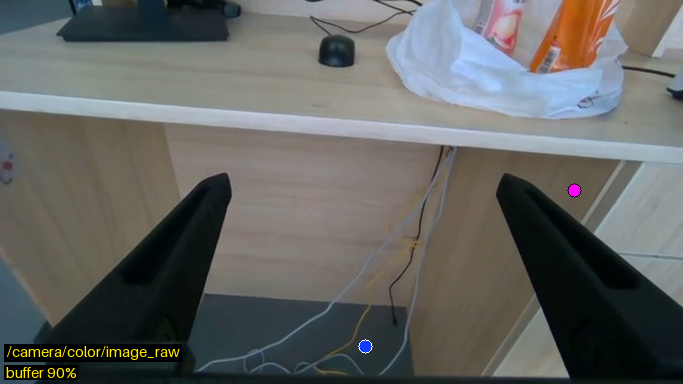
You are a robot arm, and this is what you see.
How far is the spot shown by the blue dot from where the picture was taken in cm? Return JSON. {"estimate_cm": 119.3}
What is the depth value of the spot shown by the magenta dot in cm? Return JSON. {"estimate_cm": 46.9}
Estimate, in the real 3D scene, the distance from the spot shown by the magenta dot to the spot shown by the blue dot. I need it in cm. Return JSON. {"estimate_cm": 91.3}
